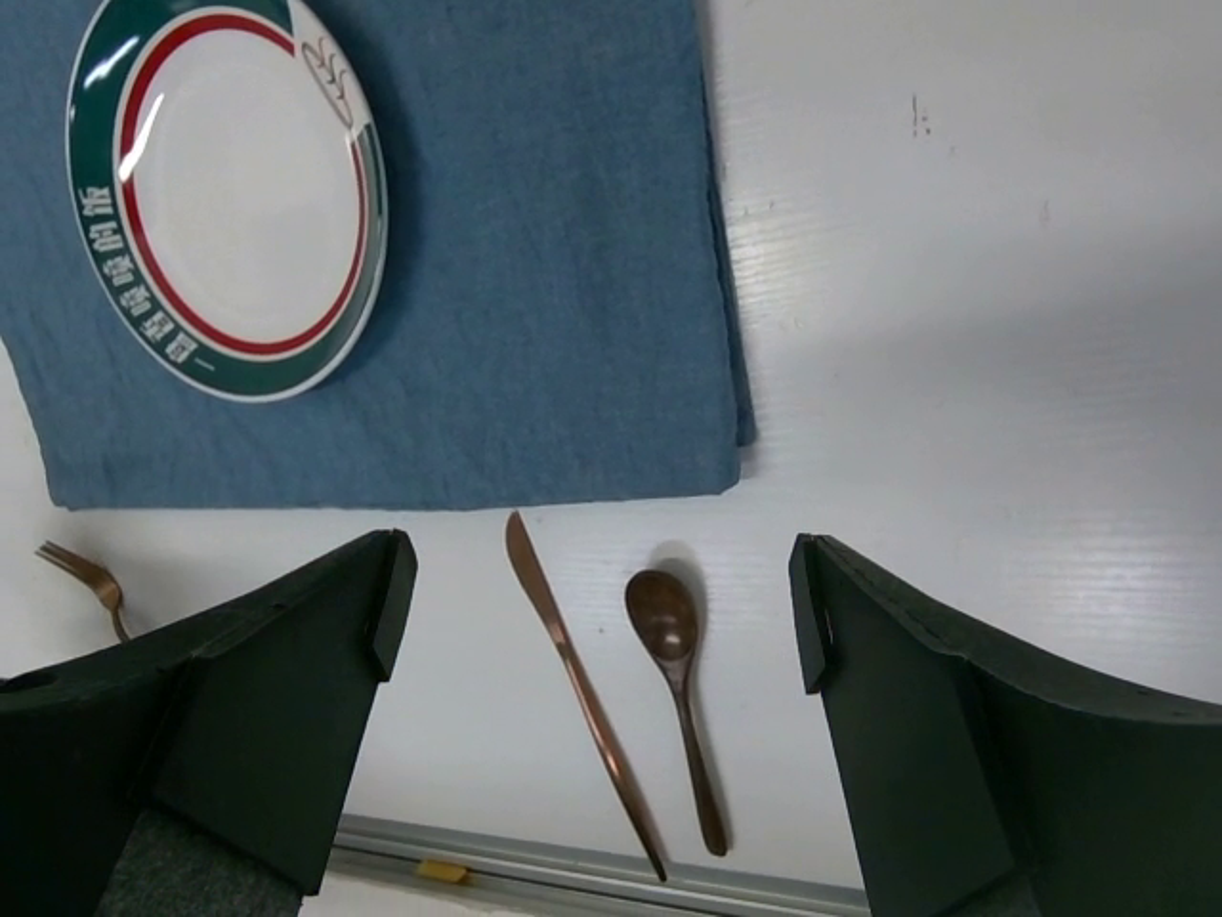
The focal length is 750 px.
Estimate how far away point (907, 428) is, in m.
0.289
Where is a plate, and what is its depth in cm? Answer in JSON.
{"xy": [226, 172], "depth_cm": 36.7}
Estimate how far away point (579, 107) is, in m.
0.296
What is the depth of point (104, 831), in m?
0.067
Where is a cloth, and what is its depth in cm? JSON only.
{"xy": [548, 352], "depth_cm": 33.1}
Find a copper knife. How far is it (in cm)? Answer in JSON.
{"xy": [524, 562], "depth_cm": 37.5}
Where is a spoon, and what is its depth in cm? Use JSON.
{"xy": [659, 602], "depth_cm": 33.5}
